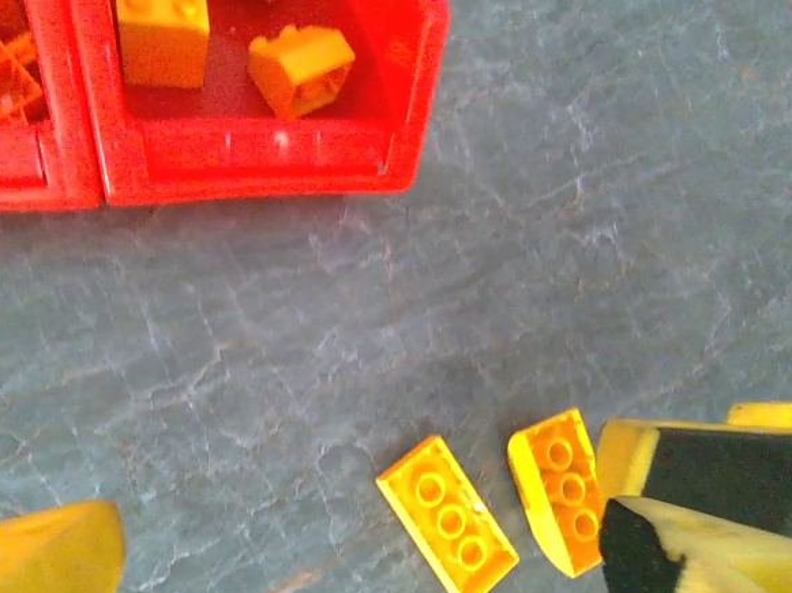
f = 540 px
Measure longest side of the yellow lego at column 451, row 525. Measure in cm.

Around 6.5 cm

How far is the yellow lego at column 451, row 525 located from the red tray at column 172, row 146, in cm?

Around 18.3 cm

